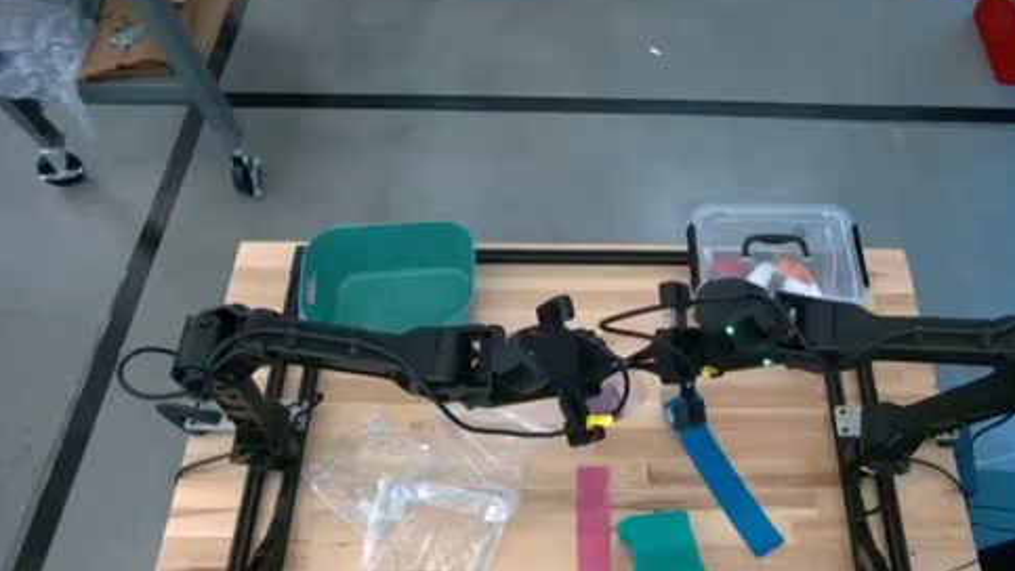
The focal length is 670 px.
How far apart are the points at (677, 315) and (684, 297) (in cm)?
2.5
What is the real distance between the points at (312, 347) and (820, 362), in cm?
52.8
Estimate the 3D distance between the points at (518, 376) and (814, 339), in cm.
31.6
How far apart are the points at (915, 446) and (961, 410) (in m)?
0.11
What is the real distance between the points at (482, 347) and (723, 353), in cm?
27.9
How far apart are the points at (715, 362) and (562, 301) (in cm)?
19.5
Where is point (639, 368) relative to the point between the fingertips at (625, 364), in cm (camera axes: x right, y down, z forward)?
1.7, 0.5, -2.5
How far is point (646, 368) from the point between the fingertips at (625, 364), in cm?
4.0
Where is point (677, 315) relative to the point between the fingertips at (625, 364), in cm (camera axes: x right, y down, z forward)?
6.1, -6.0, -4.9
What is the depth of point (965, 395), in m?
0.81
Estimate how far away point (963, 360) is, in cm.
69.0
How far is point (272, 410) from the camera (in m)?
0.91
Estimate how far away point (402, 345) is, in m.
0.70
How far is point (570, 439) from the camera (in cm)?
80.6
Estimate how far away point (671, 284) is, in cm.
81.6
